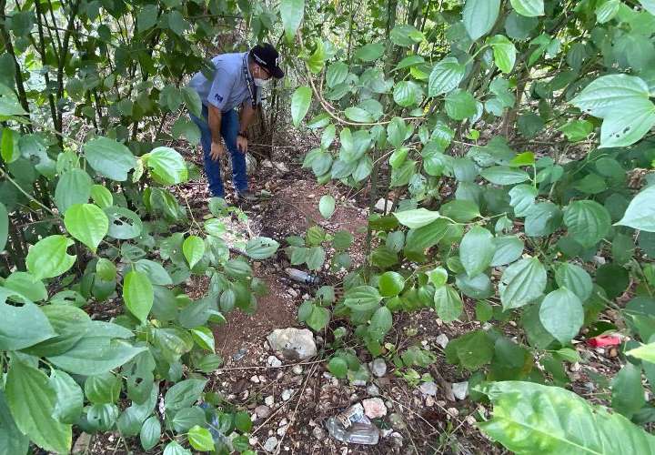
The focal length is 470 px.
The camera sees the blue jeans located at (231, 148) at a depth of 399.5 cm.
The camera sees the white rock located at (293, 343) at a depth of 257.7 cm.
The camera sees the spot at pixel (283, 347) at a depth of 257.9 cm.
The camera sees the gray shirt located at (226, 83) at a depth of 349.2 cm.
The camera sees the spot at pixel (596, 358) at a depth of 262.7 cm.
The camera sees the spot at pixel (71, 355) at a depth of 97.9 cm.
